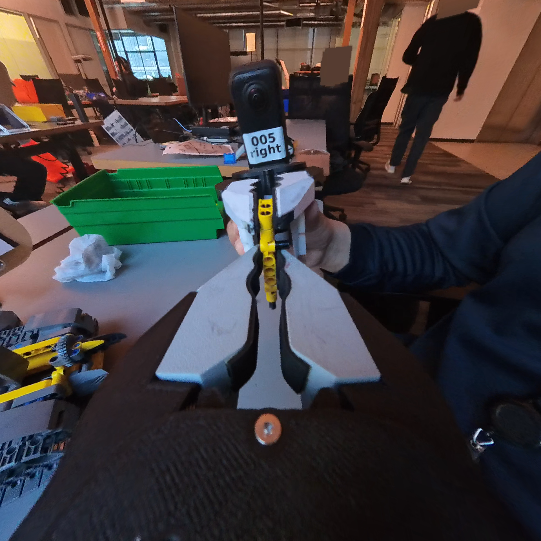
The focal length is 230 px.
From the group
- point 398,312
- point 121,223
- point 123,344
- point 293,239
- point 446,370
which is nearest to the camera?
point 293,239

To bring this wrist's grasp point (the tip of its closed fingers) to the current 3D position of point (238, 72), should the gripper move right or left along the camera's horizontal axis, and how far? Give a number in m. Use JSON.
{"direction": "left", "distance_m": 0.026}

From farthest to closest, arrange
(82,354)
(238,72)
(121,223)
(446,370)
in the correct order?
(121,223), (446,370), (82,354), (238,72)

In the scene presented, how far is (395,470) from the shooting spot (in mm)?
44

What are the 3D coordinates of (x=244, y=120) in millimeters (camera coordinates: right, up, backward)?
(-24, 140, -211)

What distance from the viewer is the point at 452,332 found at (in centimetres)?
25.3

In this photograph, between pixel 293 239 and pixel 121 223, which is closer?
pixel 293 239

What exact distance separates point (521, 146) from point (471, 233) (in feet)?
20.35

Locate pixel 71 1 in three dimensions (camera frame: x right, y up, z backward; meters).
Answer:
(-4.069, 5.489, -4.632)

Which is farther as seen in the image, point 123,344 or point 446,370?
point 123,344

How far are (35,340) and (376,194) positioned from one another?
2874 mm

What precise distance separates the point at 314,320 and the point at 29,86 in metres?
5.52

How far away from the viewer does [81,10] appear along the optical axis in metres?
4.79

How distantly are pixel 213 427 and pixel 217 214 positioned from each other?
0.44 m

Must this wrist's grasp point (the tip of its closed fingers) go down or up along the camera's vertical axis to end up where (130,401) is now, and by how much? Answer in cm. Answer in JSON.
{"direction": "down", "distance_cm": 4.9}

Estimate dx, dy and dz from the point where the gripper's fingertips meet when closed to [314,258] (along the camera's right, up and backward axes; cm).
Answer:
(5.5, 0.0, -13.1)

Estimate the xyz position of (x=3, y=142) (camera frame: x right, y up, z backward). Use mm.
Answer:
(-1594, 761, -1355)

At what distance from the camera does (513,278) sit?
21.4cm

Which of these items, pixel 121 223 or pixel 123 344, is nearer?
pixel 123 344

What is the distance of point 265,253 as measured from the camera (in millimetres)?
127

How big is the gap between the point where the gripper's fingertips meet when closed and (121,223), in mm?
418

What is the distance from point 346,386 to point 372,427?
0.041ft

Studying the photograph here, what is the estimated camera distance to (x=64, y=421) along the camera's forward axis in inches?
7.09

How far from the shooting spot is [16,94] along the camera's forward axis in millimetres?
3498

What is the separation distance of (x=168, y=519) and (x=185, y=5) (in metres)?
7.58

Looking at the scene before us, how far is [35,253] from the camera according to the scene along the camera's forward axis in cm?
45.2

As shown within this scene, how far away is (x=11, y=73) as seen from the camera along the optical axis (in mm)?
4101
